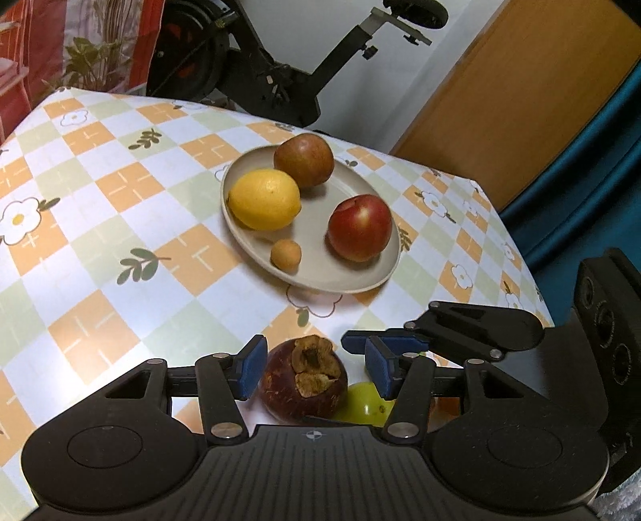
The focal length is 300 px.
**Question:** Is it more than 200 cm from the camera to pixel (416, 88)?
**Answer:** no

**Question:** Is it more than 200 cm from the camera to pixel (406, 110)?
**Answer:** no

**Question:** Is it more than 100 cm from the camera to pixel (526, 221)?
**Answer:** no

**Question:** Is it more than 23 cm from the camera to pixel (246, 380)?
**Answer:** no

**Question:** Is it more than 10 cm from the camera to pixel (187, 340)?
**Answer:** yes

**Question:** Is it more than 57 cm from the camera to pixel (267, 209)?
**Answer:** no

